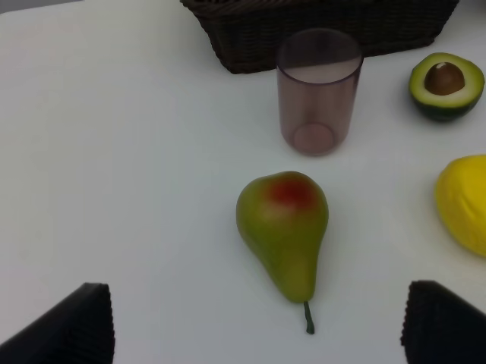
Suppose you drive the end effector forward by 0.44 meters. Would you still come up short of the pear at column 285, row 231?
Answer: No
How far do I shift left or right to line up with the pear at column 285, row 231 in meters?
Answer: right 0.025
